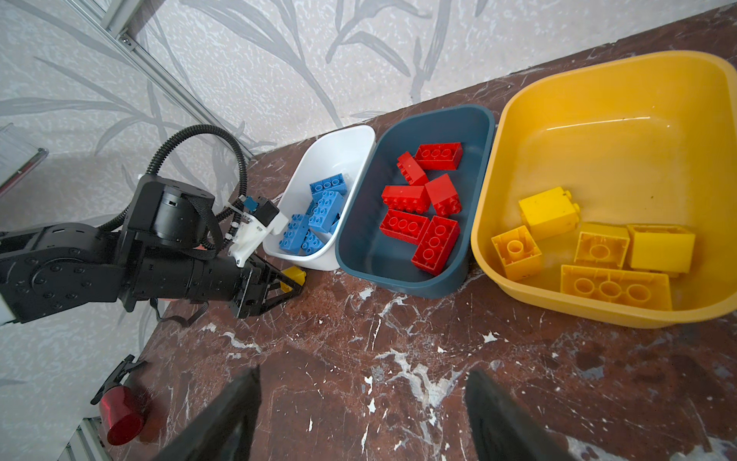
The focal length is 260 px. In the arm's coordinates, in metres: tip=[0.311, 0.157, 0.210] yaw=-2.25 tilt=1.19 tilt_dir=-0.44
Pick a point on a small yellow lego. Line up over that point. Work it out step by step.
Small yellow lego: pixel (293, 274)
Spot straight below the gripper: (473, 422)
Gap right in the image ~ -0.227 m
Gap up in the image ~ 0.188 m
Image right, in the arm's axes = (cos(yaw), sin(yaw)) = (cos(-2.25), sin(-2.25)) = (-0.628, -0.778)
Image up, in the arm's axes = (-sin(yaw), cos(yaw)) = (0.778, -0.628)
Move = gap right * image right + gap up * image up = -0.227 * (-0.628, -0.778) + 0.188 * (0.778, -0.628) = (0.289, 0.059) m
Goal = tip + move = (0.311, 0.157) + (0.289, 0.059) = (0.600, 0.216) m
Length of the move = sqrt(0.289**2 + 0.059**2) = 0.295 m
Already lined up (within 0.02 m)? 0.295 >= 0.02, so no
